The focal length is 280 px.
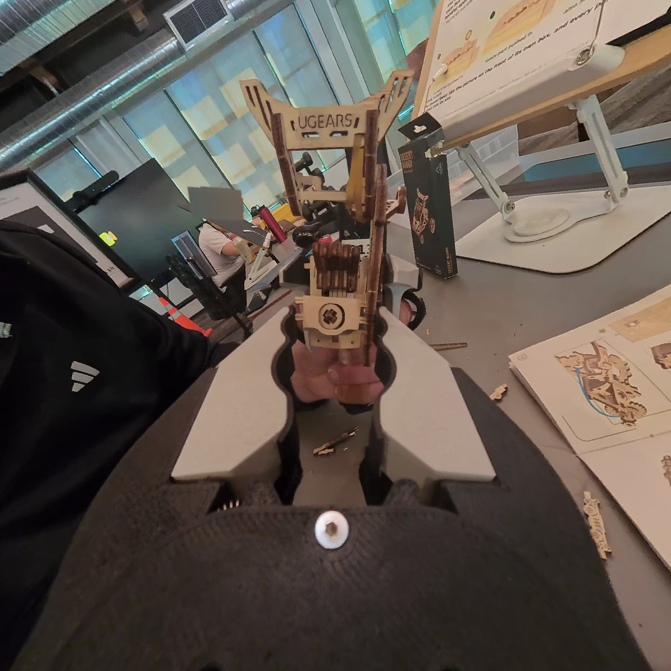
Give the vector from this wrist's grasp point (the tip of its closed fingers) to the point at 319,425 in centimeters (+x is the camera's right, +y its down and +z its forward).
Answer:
(-1.9, 11.9, 17.4)

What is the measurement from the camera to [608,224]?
1.052ft

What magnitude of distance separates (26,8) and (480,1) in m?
3.57

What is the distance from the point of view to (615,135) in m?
0.48

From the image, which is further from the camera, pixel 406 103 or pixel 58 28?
pixel 406 103

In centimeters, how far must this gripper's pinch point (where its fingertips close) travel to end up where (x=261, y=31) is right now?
599.8

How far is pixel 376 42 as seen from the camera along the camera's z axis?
4.29 metres

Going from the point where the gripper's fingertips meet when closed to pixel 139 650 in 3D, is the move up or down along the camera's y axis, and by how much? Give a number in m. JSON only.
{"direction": "down", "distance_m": 0.057}

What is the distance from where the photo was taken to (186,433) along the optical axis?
7.1 cm

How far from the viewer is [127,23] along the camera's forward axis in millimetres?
3255

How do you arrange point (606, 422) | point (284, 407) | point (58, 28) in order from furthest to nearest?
point (58, 28)
point (606, 422)
point (284, 407)

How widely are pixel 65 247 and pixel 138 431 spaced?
23.9cm

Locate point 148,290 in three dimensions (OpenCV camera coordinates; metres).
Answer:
(-2.792, -0.670, 4.199)

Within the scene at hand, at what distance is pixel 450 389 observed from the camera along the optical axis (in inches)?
3.32

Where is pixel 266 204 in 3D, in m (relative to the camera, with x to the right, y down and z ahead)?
(-1.192, -2.271, 4.885)

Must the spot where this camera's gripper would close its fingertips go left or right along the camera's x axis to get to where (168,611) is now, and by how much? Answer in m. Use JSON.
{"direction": "left", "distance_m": 0.025}

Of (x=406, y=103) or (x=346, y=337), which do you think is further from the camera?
(x=406, y=103)

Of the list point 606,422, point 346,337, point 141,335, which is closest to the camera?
point 346,337

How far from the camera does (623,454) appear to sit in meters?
0.17

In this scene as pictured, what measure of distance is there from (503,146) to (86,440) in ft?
2.74

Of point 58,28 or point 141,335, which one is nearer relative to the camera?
point 141,335

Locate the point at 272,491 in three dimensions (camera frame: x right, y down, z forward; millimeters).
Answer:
(-13, 33, 59)

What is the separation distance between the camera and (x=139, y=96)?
3.87m

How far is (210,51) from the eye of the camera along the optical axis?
12.836ft

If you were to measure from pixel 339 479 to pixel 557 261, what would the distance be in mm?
335

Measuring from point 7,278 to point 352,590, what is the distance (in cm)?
37.6

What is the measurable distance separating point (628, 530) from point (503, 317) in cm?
20.0
